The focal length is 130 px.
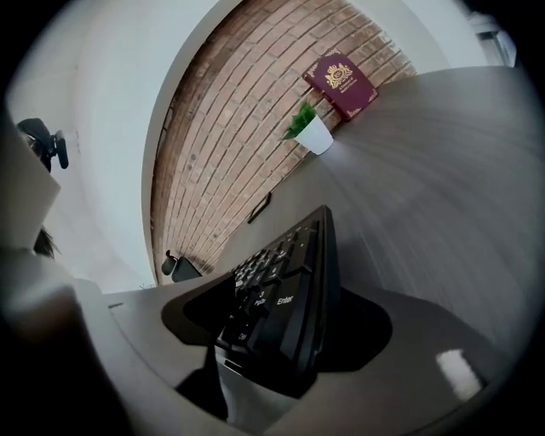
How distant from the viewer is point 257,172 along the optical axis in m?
0.592

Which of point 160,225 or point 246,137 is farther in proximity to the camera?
point 160,225

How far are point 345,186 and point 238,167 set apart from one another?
519 millimetres

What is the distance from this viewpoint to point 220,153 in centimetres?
55.6

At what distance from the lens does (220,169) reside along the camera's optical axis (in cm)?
60.6

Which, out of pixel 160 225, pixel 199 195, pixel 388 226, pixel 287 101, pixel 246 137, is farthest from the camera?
pixel 160 225

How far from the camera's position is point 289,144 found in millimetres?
499

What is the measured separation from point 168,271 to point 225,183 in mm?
1296

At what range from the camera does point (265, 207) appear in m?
0.552

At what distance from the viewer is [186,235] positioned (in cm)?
98.6

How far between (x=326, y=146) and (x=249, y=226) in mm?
441

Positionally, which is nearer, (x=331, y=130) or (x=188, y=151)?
(x=331, y=130)

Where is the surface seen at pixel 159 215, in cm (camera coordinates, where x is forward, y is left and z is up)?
(88.7, 96.7, 0.0)

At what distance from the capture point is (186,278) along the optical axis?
117.2 cm

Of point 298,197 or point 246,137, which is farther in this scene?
point 246,137

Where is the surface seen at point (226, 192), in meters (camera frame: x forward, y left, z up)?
(0.681, 0.262, 0.122)

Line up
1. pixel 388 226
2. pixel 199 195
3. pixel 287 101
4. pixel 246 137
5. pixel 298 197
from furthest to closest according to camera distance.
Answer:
pixel 199 195 → pixel 246 137 → pixel 287 101 → pixel 298 197 → pixel 388 226

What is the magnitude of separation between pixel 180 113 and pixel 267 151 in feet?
1.585

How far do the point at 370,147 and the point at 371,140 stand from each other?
1.05 inches

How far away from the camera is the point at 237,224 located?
811 millimetres

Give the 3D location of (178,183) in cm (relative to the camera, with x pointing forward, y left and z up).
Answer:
(68.2, 58.9, 19.6)

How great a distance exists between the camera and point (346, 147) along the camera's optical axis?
271 mm

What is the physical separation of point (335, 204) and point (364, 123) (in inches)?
10.95
